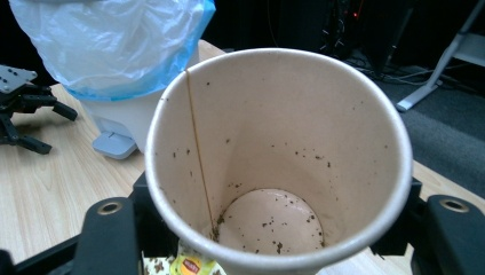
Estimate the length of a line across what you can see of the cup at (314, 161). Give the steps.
Physical span ≈ 7.0 cm
Edge pixels: (145, 161), (412, 161)
Span in the image = 412 - 145 = 267 px
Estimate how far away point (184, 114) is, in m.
0.09
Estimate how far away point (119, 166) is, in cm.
40.1
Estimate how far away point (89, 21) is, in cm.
25.0
